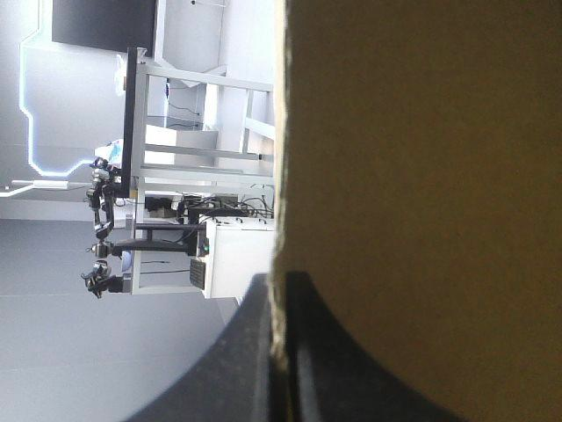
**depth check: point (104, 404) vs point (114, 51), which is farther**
Point (114, 51) is the more distant one.

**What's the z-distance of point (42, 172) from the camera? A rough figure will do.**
The depth is 4.2 m.

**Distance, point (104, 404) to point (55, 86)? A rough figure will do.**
Around 2.9 m.

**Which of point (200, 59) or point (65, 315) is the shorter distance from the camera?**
Going with point (65, 315).

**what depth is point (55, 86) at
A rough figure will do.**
About 4.1 m from the camera.

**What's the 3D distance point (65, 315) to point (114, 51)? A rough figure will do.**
2.4 m

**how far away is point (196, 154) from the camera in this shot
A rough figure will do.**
I'd say 3.6 m.

